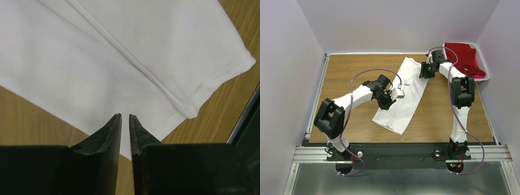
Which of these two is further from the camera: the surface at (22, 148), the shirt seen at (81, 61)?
shirt seen at (81, 61)
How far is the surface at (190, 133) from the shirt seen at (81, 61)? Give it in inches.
7.1
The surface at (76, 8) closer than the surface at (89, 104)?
Yep
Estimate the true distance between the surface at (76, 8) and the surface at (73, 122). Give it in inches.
5.2
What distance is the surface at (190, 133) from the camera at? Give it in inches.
9.3
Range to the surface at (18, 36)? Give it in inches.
6.4
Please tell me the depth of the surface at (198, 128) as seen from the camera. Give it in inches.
9.2
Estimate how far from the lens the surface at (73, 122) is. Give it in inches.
8.1
